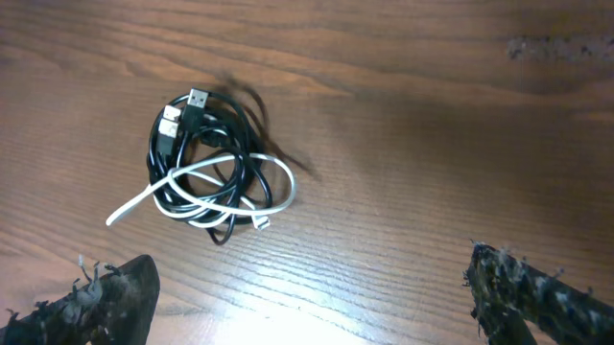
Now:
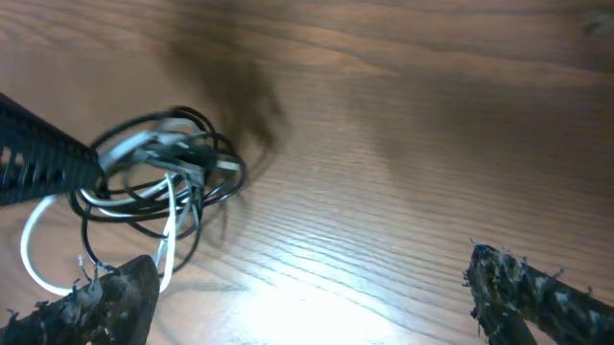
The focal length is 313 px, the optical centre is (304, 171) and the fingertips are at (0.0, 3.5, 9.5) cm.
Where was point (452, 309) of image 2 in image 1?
[409, 318]
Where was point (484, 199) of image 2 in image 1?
[433, 211]
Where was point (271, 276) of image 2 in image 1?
[234, 296]
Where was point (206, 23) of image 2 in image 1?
[166, 44]
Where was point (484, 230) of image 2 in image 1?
[434, 240]
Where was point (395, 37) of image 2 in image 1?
[346, 60]
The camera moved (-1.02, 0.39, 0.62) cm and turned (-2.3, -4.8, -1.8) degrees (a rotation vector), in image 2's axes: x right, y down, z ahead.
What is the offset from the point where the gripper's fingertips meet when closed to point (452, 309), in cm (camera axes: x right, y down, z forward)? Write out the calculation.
In image 1: (409, 318)
Lens distortion: small
Without the rotation = (409, 318) rotated by (2.3, 4.8, 1.8) degrees = (432, 311)
Shift in x = 432 - 452 = -20 px
Pixels from centre = 432 - 304 = 128 px
Depth = (focal length * move right - pixels from centre * move ahead) / shift = (313 * (-1.02) - 128 * 0.62) / (-20) = (-319.26 - 79.36) / (-20) = -398.62 / (-20) = 19.9 cm
Right of the camera ~ 9.6 cm
Down from the camera ~ 8.9 cm
Offset = (right, down, depth) - fingertips = (9.6, 8.9, 19.9) - (0.0, 3.5, 9.5) = (9.6, 5.4, 10.4) cm
Is that point where the fingertips would close? no
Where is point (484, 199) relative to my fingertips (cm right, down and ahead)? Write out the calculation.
In image 1: (433, 211)
Lens distortion: small
Without the rotation = (433, 211) rotated by (2.3, 4.8, 1.8) degrees = (463, 204)
Shift in x = 463 - 484 = -21 px
Pixels from centre = 463 - 304 = 159 px
Depth = (focal length * move right - pixels from centre * move ahead) / shift = (313 * (-1.02) - 159 * 0.62) / (-21) = (-319.26 - 98.58) / (-21) = -417.84 / (-21) = 19.9 cm
Right of the camera ~ 11.6 cm
Down from the camera ~ 1.8 cm
Offset = (right, down, depth) - fingertips = (11.6, 1.8, 19.9) - (0.0, 3.5, 9.5) = (11.6, -1.7, 10.4) cm
Is that point where the fingertips would close? no
